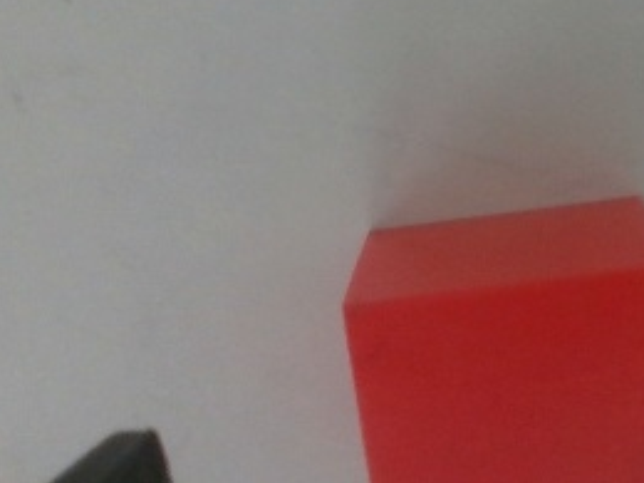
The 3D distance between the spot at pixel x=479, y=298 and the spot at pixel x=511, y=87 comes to 0.073 m.
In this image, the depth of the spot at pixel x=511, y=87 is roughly 0.196 m.
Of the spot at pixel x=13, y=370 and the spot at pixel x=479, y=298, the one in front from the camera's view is the spot at pixel x=479, y=298.
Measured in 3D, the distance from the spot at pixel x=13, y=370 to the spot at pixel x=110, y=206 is 0.036 m.
